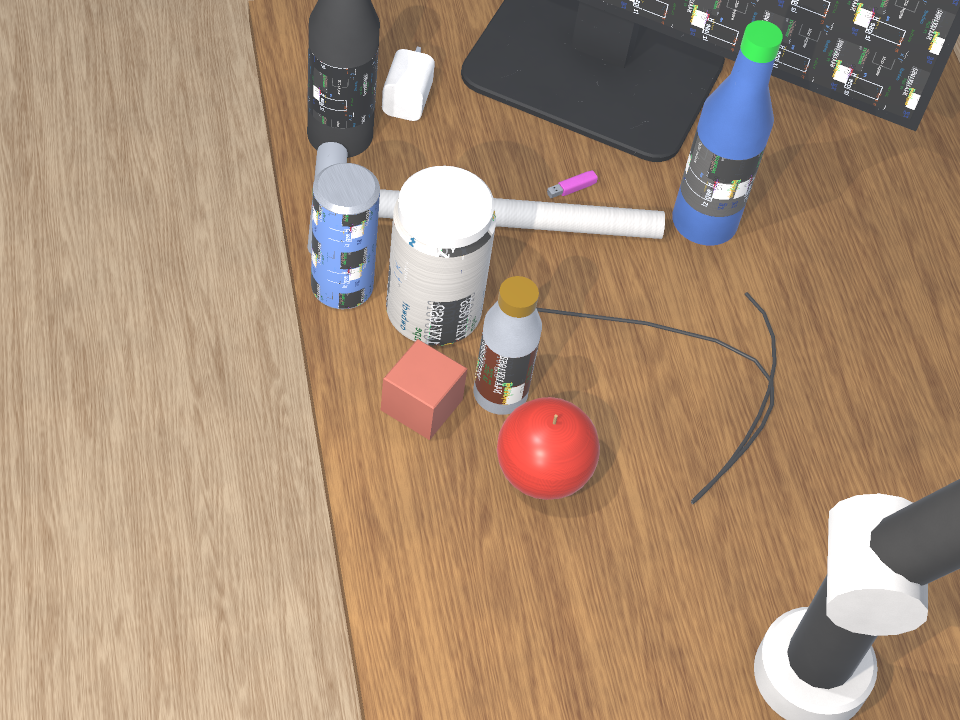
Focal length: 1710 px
> Please report the distance between the lens and the cube at pixel column 423, row 389. Answer in a sentence.
The camera's distance to the cube at pixel column 423, row 389 comes out to 135 centimetres.
> Of point column 463, row 316 and point column 944, row 498, which lies nearer to the camera? Answer in a sentence.
The nearer to the camera, of point column 463, row 316 and point column 944, row 498, is point column 944, row 498.
> Depth to the can at pixel column 344, row 235, please. Answer in a sentence.
The depth of the can at pixel column 344, row 235 is 136 centimetres.
> For point column 101, row 435 and the bottle at pixel column 729, row 143, whose distance to the camera is larger? Answer in a sentence.
From the camera's viewpoint, the farther of point column 101, row 435 and the bottle at pixel column 729, row 143 is point column 101, row 435.
